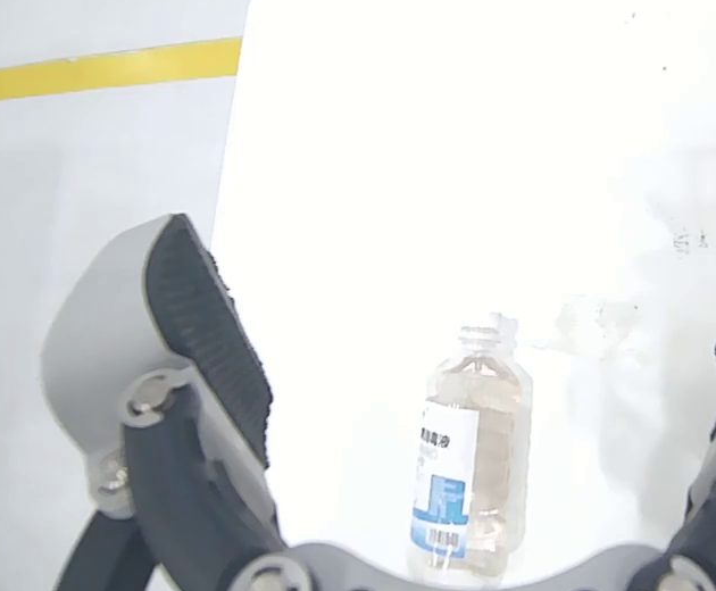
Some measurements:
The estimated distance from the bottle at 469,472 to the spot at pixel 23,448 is 1.390 m.
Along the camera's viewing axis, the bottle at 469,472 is 0.350 m out.
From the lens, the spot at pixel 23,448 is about 1.440 m away.
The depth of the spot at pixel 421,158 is 0.451 m.
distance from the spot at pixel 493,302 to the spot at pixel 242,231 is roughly 0.237 m
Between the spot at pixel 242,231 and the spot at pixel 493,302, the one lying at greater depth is the spot at pixel 242,231.
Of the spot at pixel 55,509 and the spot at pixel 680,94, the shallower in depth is the spot at pixel 680,94.
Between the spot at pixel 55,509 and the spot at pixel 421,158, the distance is 1.304 m.
